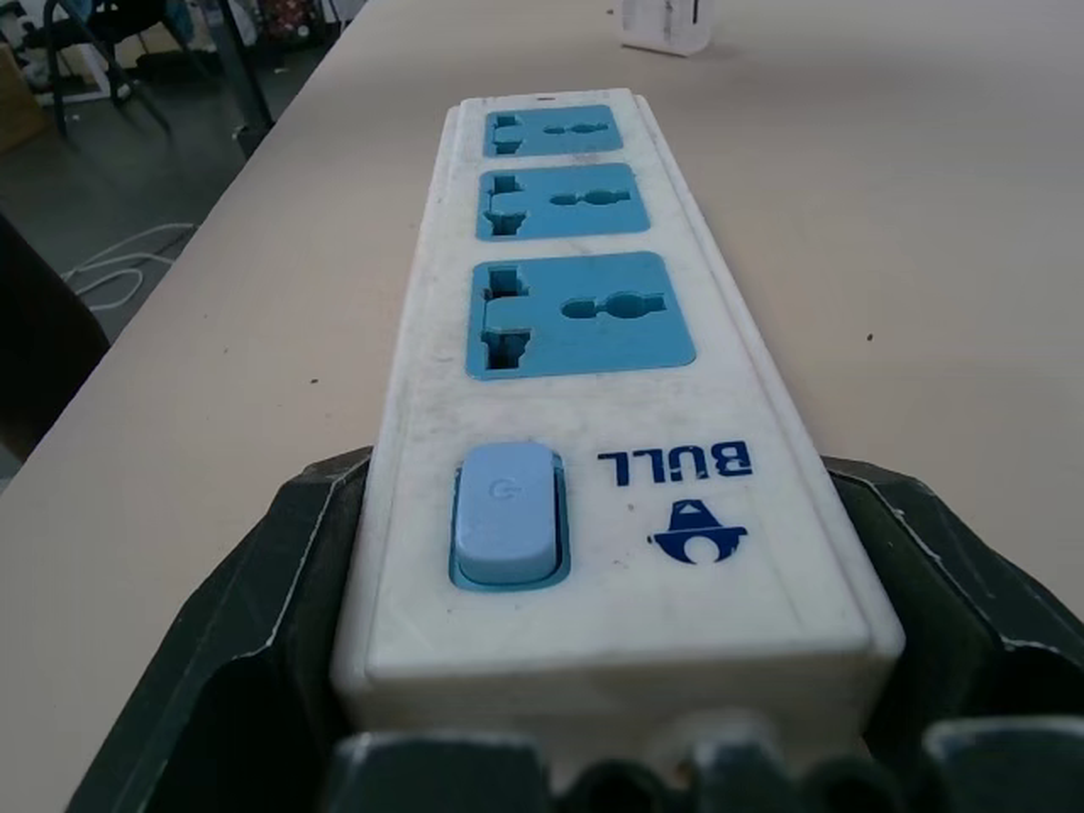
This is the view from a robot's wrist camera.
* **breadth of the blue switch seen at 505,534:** 1.1 cm
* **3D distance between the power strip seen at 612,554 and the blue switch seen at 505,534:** 1.1 cm
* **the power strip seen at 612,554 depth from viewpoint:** 7.0 cm
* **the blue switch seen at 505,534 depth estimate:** 6.9 cm
